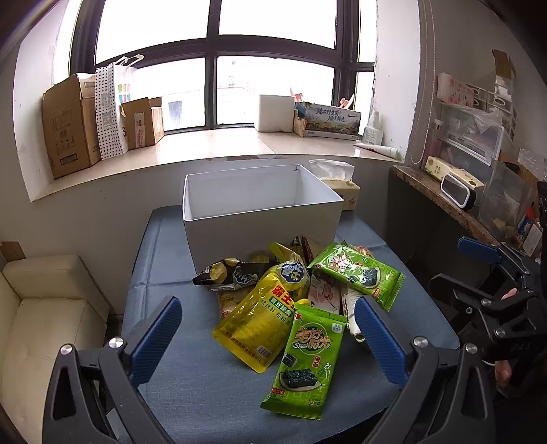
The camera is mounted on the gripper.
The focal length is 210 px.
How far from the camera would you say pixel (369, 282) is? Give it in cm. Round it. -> 28
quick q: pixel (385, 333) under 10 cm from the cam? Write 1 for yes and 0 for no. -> 1
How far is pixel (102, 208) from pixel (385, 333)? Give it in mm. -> 724
